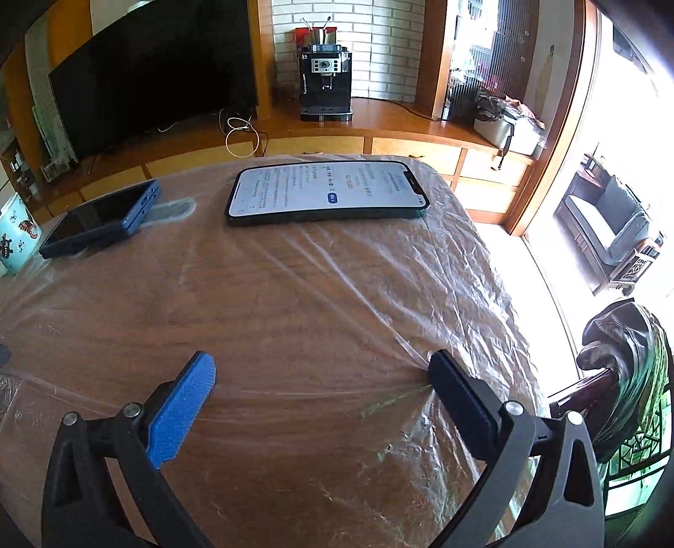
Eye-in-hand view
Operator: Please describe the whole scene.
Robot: A two-fingered gripper reaches over a brown table covered with clear, wrinkled plastic, with phones lying on it. Behind the table is a long wooden counter with drawers, holding a big dark screen and a black machine. On the right, a doorway opens onto a bright area with a cushioned seat.
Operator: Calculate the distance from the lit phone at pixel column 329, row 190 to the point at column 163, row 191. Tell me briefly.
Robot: About 156mm.
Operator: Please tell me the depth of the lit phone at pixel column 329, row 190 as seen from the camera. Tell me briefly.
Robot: Estimated at 176mm.
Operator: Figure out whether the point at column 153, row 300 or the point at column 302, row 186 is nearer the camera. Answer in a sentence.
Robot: The point at column 153, row 300 is closest.
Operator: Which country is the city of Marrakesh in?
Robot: Morocco
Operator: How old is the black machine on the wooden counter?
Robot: I can't tell its age from the photo.
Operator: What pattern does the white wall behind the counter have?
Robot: A brick pattern
